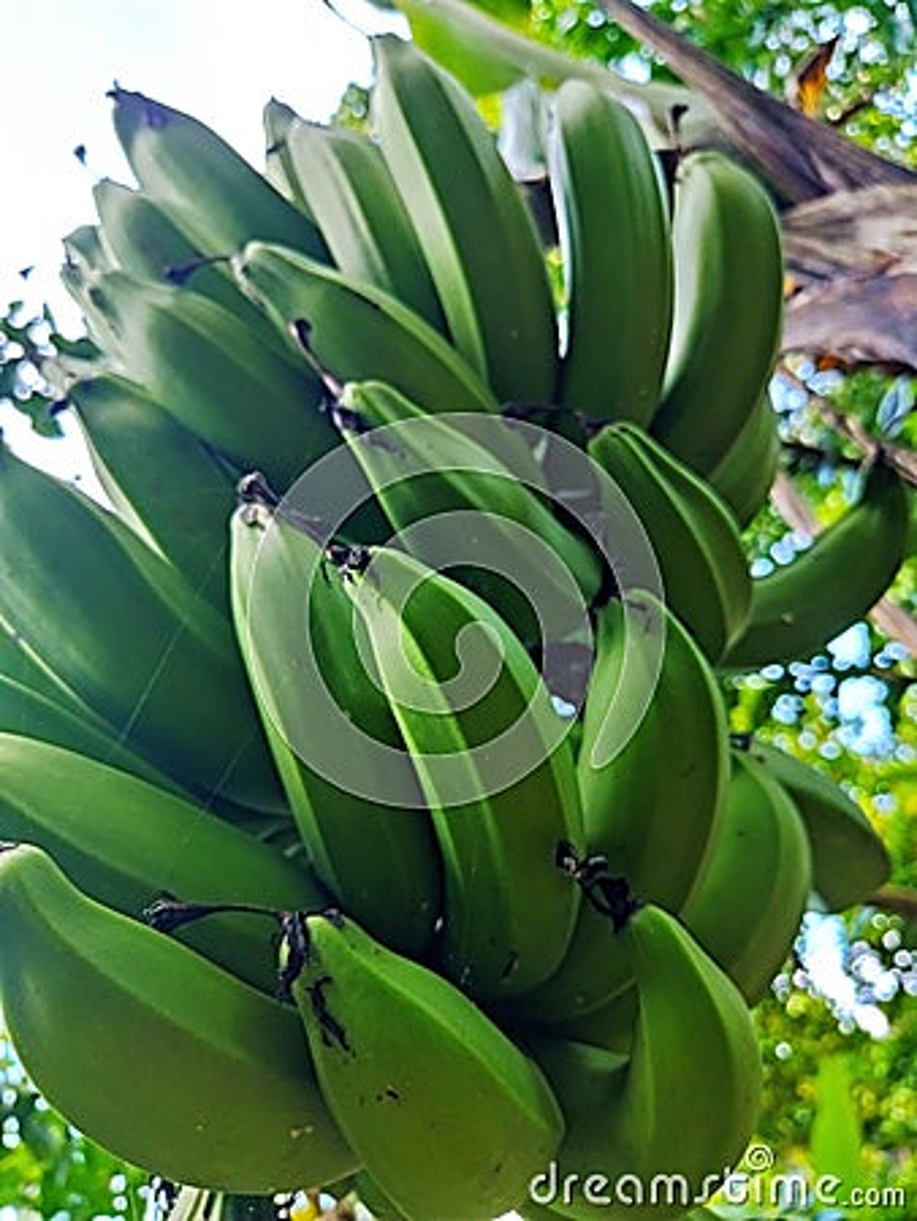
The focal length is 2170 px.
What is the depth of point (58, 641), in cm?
60.6
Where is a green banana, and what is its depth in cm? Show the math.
Pixel: (335, 733)
Endpoints: (248, 506), (416, 956)
Size in pixels = sqrt((416 - 248)^2 + (956 - 506)^2) = 480 px
Actual size: about 12.5 cm
Distance = focal length * actual size / size in pixels = 2170 * 12.5 / 480 = 56.5 cm
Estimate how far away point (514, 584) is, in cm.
62.4
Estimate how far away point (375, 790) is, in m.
0.56
